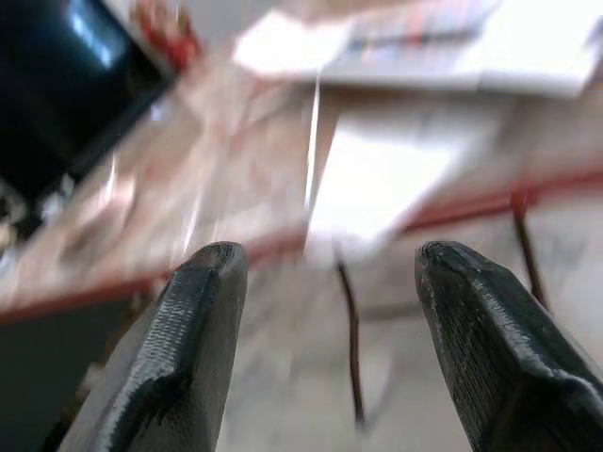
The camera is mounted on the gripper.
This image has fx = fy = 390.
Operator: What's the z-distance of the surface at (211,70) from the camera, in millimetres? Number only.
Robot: 760
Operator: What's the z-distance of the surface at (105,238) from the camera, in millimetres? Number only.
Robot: 401
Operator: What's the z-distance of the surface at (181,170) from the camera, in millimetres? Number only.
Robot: 437
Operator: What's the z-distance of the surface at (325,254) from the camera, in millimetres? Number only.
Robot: 203
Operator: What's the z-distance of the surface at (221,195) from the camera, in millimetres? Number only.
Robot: 327
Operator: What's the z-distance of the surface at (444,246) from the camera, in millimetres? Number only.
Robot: 91
